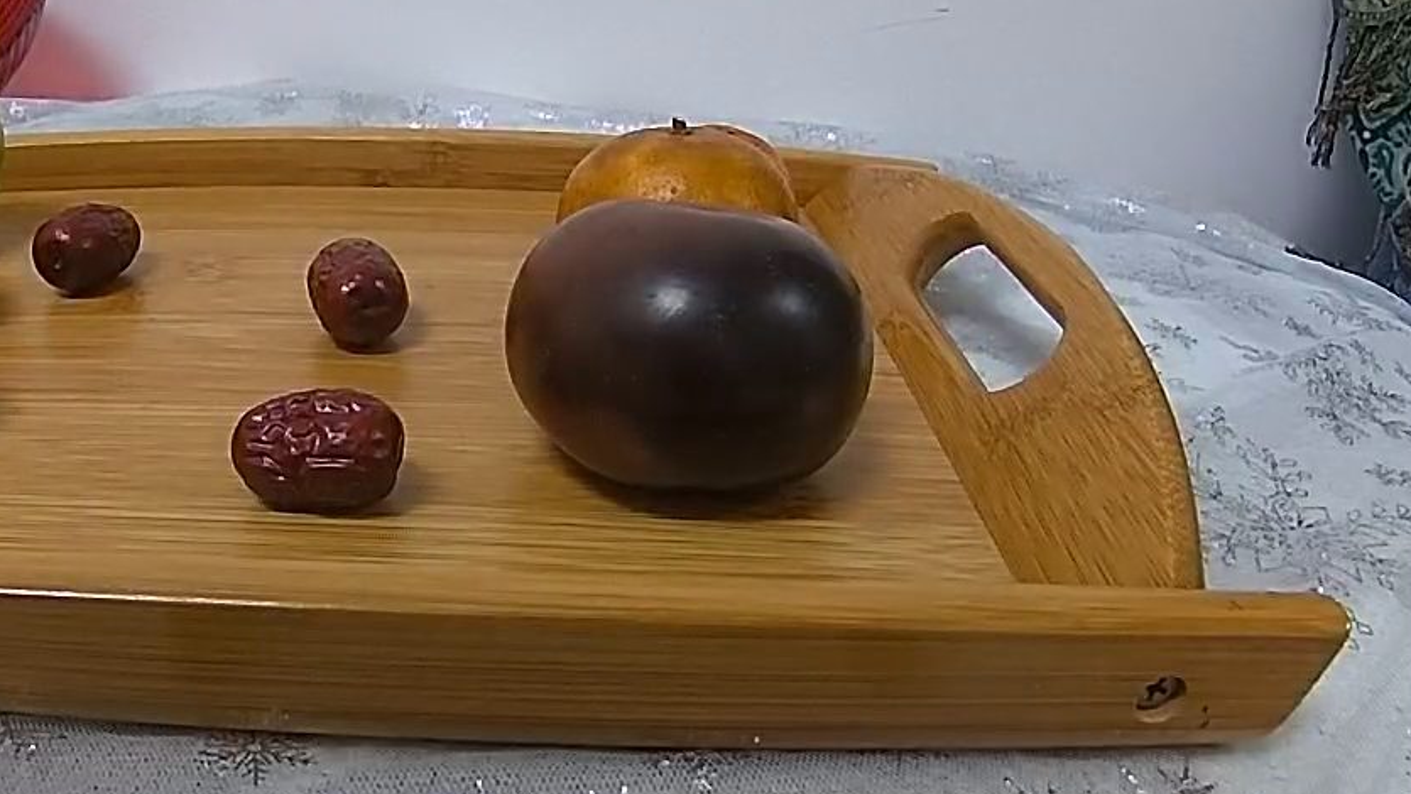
What does the date seen at [313, 446] measure across? Give it in meters.
=> 0.020 m
The date seen at [313, 446] — how long is it? Give it in meters.
=> 0.029 m
Tell which is farther away: the rectangular bamboo tray seen at [294, 629] or the date seen at [313, 446].
=> The date
Find the distance between the round dark purple fruit seen at [360, 293] and the camera. Give it in meters.
=> 0.261 m
What gripper opening do I need for the dark brown round fruit seen at [680, 347]? Give it in meters.
=> 0.062 m
